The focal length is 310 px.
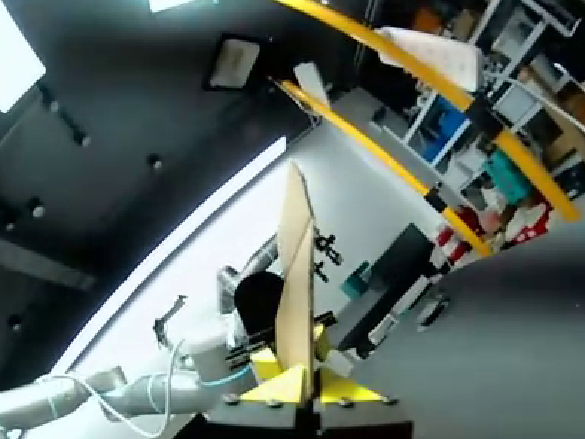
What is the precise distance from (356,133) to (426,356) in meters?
0.797

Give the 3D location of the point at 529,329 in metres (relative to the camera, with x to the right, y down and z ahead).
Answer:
(0.275, 0.122, 0.268)

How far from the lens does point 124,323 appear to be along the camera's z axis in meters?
3.068

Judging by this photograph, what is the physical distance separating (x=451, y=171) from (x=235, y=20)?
2692mm

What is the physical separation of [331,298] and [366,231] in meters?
0.858

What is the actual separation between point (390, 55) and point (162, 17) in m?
2.191

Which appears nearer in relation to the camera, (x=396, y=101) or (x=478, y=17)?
(x=478, y=17)

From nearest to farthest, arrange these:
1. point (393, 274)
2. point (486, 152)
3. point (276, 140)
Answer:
point (393, 274) → point (486, 152) → point (276, 140)

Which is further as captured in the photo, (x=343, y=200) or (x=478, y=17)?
(x=343, y=200)

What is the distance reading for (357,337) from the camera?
1.277 meters

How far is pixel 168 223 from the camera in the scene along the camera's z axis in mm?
3574

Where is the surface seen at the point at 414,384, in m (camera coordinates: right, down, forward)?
(0.192, 0.258, 0.414)

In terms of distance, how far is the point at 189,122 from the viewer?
307.8cm

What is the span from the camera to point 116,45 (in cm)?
179.9

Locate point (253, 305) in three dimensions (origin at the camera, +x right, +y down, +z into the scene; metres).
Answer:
(-0.047, 0.102, 0.359)

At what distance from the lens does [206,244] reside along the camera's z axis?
3412mm

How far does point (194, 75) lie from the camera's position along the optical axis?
262.2 cm

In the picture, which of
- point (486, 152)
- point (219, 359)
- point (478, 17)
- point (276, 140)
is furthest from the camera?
point (276, 140)

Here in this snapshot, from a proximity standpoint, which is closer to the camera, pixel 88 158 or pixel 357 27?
pixel 357 27

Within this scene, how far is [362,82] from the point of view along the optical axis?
3786mm

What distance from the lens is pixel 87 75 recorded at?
5.854 feet

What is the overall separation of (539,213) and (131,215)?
4.060 m

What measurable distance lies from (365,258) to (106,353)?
10.565ft
